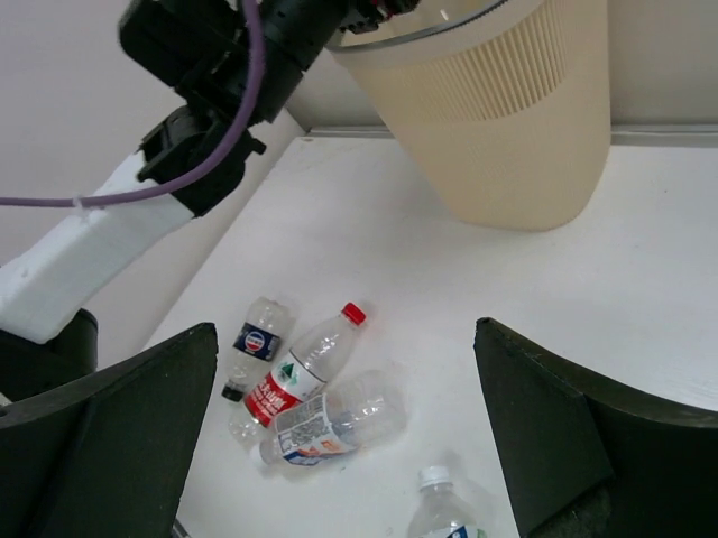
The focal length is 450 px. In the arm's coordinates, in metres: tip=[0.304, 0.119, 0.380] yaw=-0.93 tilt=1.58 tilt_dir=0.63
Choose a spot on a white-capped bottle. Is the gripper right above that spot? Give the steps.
White-capped bottle: at (360, 411)
Where the gripper would land: (550, 525)
Offset right in the image ≈ -0.178 m
Offset up in the image ≈ 0.135 m
Image right, in the arm's axes = (cos(yaw), sin(yaw)) = (cos(-0.93), sin(-0.93)) = (0.598, -0.802)
Image up, in the arm's axes = (-sin(yaw), cos(yaw)) = (0.802, 0.598)
Move = offset right × image right + offset up × image up = -0.178 × (0.598, -0.802) + 0.135 × (0.802, 0.598) = (0.002, 0.223) m
Goal = tip + move = (0.304, 0.119) + (0.002, 0.223) = (0.306, 0.342) m
Length of the move = √(0.002² + 0.223²) = 0.223 m
Lined up (within 0.02 m)? 0.223 ≥ 0.02, so no
